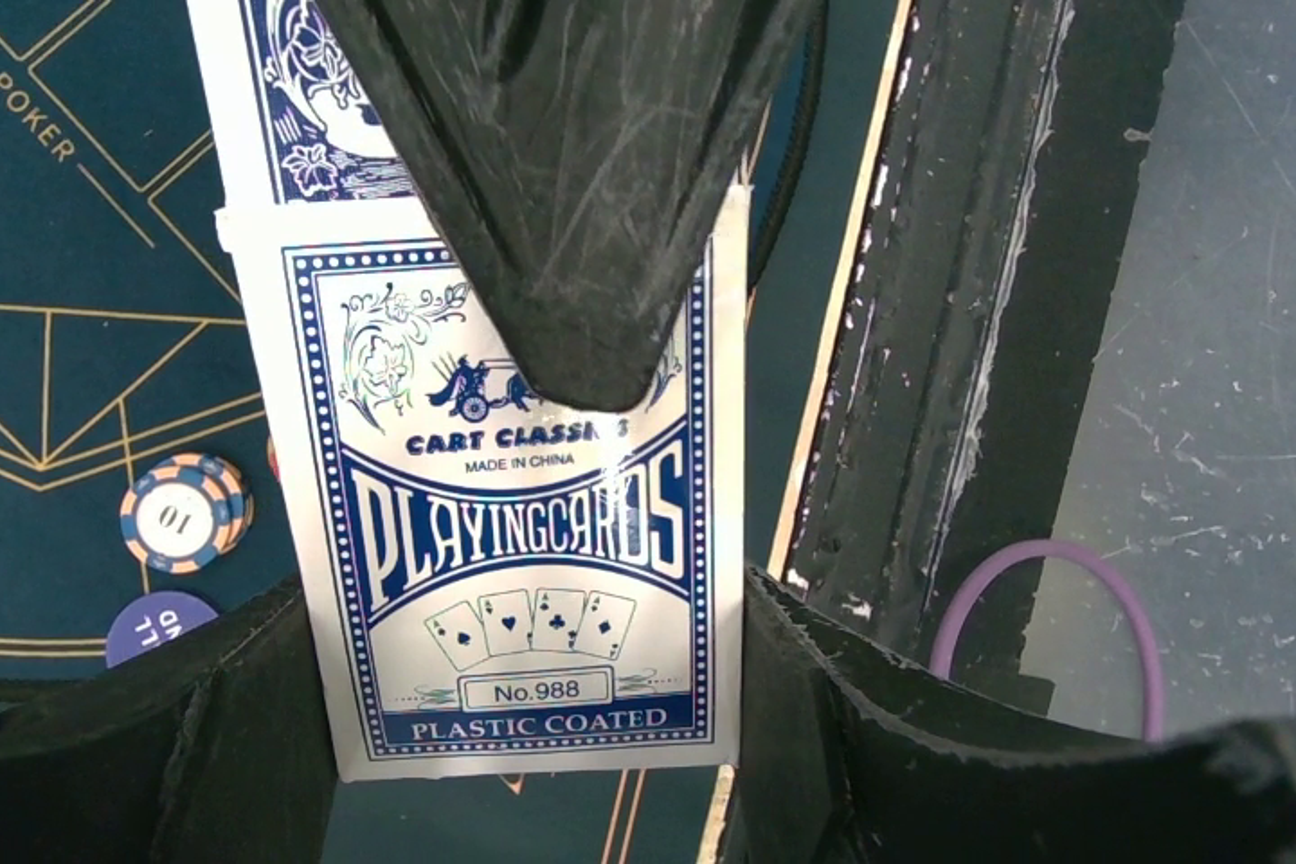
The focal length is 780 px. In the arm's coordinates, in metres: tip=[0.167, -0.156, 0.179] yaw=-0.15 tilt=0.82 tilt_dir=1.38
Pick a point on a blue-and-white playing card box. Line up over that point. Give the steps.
Blue-and-white playing card box: pixel (524, 540)
Where the gripper would land: (539, 565)
Gap right in the image ≈ -0.002 m
Gap up in the image ≈ 0.012 m
Image right, in the arm's axes = (cos(yaw), sin(yaw)) = (cos(-0.15), sin(-0.15)) = (0.989, -0.149)
Image up, in the arm's axes = (-sin(yaw), cos(yaw)) = (0.149, 0.989)
Move = gap right × image right + gap up × image up = -0.002 × (0.989, -0.149) + 0.012 × (0.149, 0.989) = (0.000, 0.012) m
Goal = tip + move = (0.167, -0.156) + (0.000, 0.012) = (0.167, -0.144) m
Length of the move = √(0.000² + 0.012²) = 0.012 m
Lined up before the move (within 0.02 m)? 0.012 < 0.02, so yes
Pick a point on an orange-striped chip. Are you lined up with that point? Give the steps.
Orange-striped chip: pixel (184, 515)
Where the gripper would land: (539, 565)
Gap right in the image ≈ -0.133 m
Gap up in the image ≈ -0.008 m (measured parallel to the ground, though from here the point appears above the landing spot)
Image right, in the arm's axes = (cos(yaw), sin(yaw)) = (cos(-0.15), sin(-0.15)) = (0.989, -0.149)
Image up, in the arm's axes = (-sin(yaw), cos(yaw)) = (0.149, 0.989)
Move = gap right × image right + gap up × image up = -0.133 × (0.989, -0.149) + (-0.008) × (0.149, 0.989) = (-0.133, 0.012) m
Goal = tip + move = (0.167, -0.156) + (-0.133, 0.012) = (0.034, -0.144) m
Length of the move = √((-0.133)² + 0.012²) = 0.134 m
Lined up (within 0.02 m)? 0.134 ≥ 0.02, so no
